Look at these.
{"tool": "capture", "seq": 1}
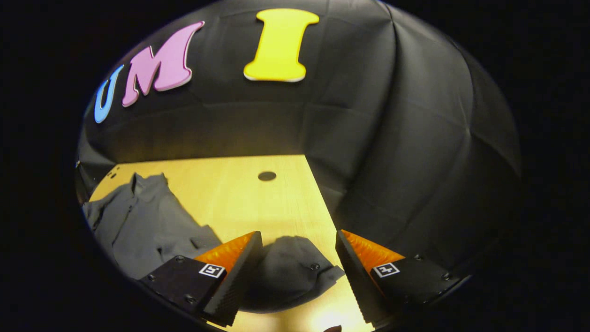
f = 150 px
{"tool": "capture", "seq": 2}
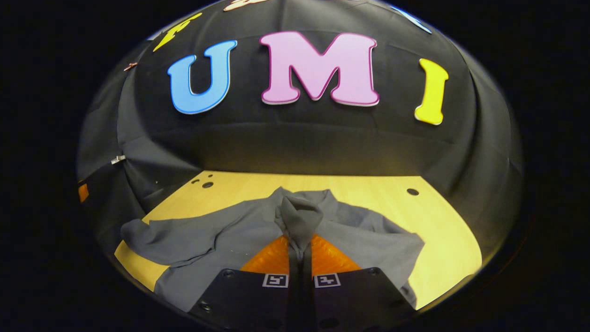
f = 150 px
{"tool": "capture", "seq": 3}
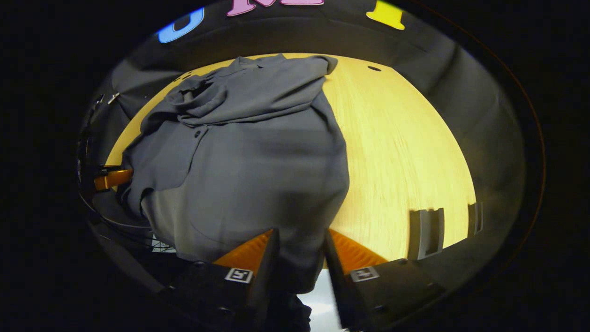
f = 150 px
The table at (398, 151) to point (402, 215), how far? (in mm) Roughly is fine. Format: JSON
{"value_mm": 108}

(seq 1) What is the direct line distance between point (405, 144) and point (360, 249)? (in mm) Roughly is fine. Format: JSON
{"value_mm": 375}

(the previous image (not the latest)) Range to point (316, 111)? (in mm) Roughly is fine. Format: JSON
{"value_mm": 435}

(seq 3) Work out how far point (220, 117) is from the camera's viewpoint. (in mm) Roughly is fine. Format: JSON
{"value_mm": 211}

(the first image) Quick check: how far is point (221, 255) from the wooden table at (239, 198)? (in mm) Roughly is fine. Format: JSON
{"value_mm": 269}

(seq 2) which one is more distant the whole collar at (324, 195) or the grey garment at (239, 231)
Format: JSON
{"value": "whole collar"}

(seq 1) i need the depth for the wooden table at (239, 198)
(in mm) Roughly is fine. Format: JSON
{"value_mm": 342}

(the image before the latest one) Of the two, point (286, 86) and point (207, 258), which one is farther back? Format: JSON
{"value": "point (286, 86)"}

